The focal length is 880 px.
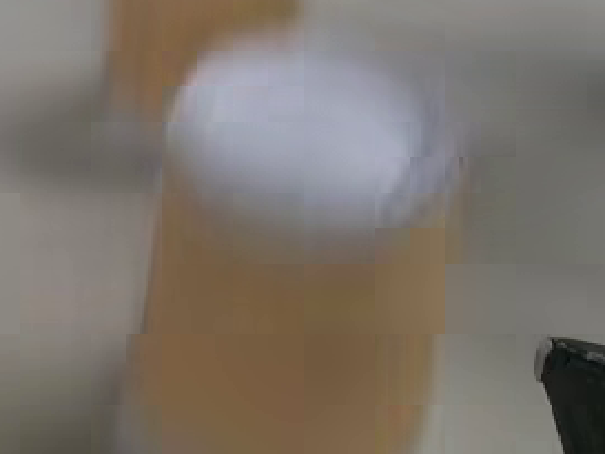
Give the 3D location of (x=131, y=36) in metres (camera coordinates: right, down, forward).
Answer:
(-0.049, -0.055, 0.252)

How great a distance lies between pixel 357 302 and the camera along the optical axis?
15.0cm

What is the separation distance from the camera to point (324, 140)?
153 millimetres

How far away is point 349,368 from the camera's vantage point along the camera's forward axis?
0.515 ft

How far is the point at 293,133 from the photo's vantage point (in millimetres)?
153

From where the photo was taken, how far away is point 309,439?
0.531 ft

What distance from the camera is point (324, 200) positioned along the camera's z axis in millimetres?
141

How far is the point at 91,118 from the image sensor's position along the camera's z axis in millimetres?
285

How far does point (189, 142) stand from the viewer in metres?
0.147

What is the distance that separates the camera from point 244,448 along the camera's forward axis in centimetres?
16.2
